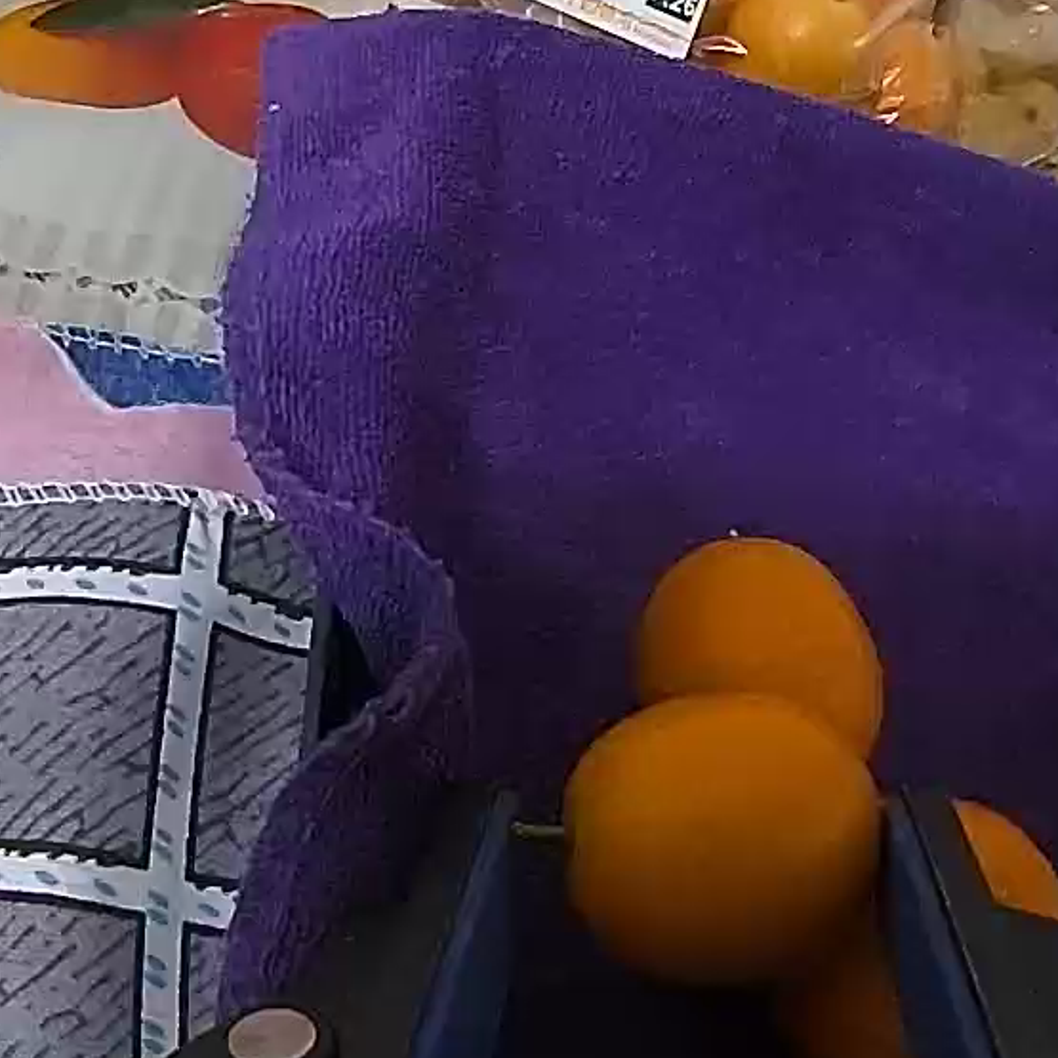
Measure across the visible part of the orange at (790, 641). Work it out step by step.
True span ≈ 3.0 cm
Endpoints: (644, 603), (880, 665)
Apparent span = √((880 − 644)² + (665 − 603)²) = 244 px
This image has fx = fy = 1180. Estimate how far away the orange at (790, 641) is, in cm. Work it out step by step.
Depth = focal length × true span / apparent span = 1180 × 3.0 / 244 = 14.5 cm
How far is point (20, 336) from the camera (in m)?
0.156
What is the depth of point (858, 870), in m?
0.113
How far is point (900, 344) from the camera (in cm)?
21.1
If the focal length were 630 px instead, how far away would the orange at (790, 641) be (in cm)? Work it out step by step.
Depth = focal length × true span / apparent span = 630 × 3.0 / 244 = 7.7 cm
